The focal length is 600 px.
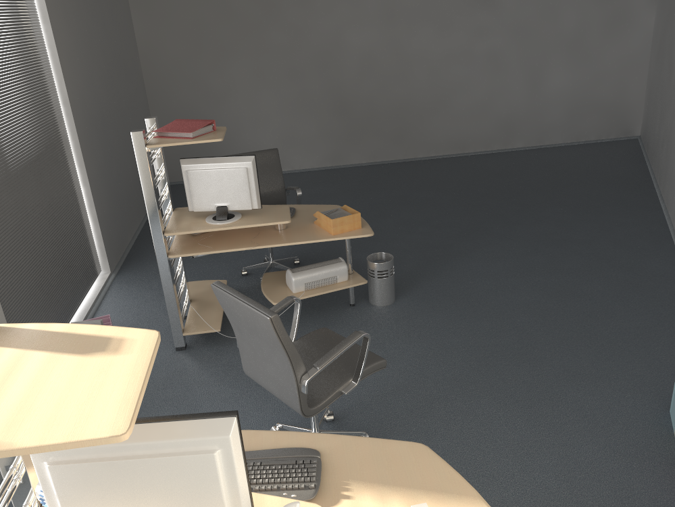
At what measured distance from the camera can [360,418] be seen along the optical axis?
3.44 meters

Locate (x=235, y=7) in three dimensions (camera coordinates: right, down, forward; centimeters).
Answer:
(-130, -314, 764)

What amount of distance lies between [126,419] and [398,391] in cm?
262

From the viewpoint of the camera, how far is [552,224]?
5987 mm

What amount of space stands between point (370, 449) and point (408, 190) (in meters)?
5.44

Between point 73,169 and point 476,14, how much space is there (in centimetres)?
560

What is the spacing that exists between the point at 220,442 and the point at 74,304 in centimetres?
375

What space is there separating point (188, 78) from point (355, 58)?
2.24 metres

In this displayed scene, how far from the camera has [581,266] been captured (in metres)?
5.06

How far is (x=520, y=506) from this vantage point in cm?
278

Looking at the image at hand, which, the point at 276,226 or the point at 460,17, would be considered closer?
the point at 276,226

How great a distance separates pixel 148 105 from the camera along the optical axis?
798 cm

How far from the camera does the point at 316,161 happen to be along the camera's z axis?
28.0 feet

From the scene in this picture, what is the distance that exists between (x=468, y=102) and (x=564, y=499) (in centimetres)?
656

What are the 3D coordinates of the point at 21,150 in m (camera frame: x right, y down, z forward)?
(-2.16, -0.70, 4.10)

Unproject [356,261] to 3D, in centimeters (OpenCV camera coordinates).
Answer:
(17, 8, 548)

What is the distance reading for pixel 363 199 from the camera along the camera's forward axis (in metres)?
7.17

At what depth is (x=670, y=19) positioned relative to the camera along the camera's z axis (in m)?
6.83

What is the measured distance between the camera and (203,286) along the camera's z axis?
16.1ft

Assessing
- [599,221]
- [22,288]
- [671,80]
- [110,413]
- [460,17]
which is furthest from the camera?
[460,17]

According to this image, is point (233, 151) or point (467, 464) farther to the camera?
point (233, 151)

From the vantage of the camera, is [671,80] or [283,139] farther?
[283,139]

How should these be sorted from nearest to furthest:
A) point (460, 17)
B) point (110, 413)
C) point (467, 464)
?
point (110, 413) → point (467, 464) → point (460, 17)
